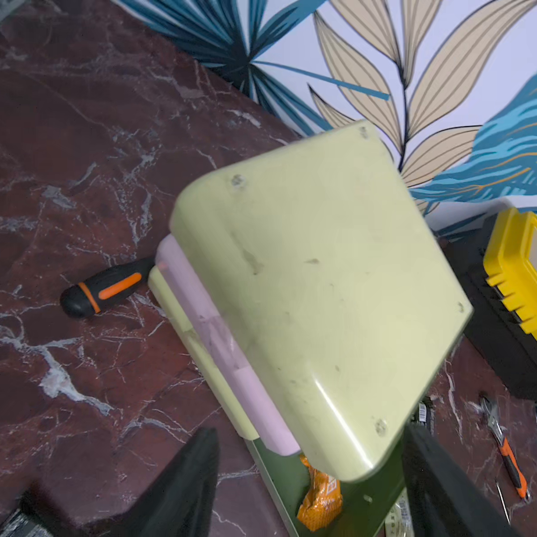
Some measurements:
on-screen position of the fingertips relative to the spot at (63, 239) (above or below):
Below
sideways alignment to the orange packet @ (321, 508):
Right: 1.3 centimetres
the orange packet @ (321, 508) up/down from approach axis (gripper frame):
Down: 31.5 centimetres
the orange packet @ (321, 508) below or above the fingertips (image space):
Below
